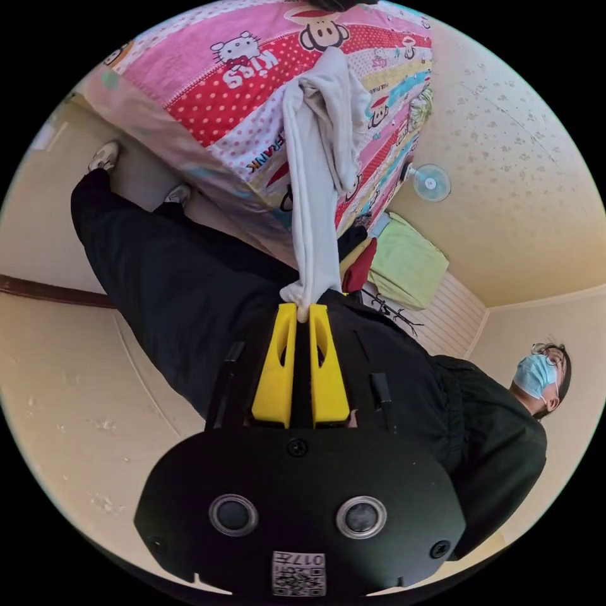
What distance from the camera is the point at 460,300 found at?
2141mm

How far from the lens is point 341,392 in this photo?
0.069 meters

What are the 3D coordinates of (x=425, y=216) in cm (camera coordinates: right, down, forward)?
(142.7, -110.6, 167.6)

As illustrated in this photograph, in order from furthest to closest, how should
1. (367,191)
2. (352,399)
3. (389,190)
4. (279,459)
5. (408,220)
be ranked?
(408,220) → (389,190) → (367,191) → (352,399) → (279,459)

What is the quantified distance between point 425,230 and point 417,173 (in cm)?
100.5

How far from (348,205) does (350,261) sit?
284mm

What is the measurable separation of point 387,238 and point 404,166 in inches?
40.94

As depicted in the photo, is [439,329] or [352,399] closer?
[352,399]

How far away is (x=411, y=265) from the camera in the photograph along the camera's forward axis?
6.662 ft

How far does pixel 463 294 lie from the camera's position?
7.009 feet

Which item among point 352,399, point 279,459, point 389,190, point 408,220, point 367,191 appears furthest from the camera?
point 408,220

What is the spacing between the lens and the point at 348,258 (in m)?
0.883

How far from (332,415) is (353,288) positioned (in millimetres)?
929

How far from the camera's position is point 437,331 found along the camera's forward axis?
217.8cm

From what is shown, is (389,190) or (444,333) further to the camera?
(444,333)

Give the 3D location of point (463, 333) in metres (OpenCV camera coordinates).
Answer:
(2.465, 0.386, 2.126)

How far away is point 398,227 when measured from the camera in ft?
6.571

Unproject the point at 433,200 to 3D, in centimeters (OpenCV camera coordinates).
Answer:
(109.9, -93.4, 111.5)

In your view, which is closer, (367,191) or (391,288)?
(367,191)

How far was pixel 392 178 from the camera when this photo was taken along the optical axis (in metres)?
1.023

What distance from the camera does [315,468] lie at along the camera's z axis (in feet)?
0.132

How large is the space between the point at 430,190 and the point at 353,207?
999mm

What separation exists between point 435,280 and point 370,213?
5.546 ft
